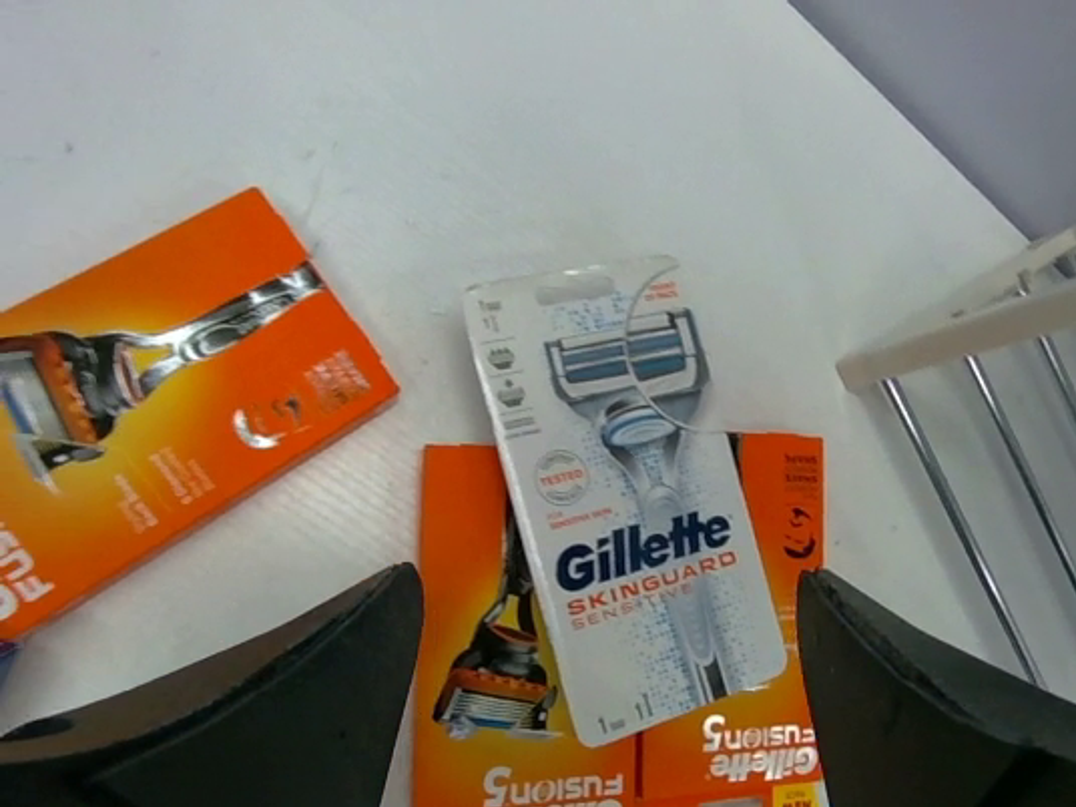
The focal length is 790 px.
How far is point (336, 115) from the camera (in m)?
0.352
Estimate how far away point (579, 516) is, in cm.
33.5
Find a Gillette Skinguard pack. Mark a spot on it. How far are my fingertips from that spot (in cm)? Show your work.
Where the fingertips would meet: pixel (611, 581), depth ≈ 14.9 cm
Gillette Skinguard pack: pixel (591, 360), depth ≈ 34.3 cm
Ahead = object depth − fingertip depth = 34.3 − 14.9 = 19.4 cm
Right of the fingertips ≈ -1.5 cm
Down from the fingertips ≈ -7.4 cm
Straight-line distance = √(ahead² + right² + down²) = √(19.4² + (-1.5)² + (-7.4)²) = 20.8 cm
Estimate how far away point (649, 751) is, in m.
0.363
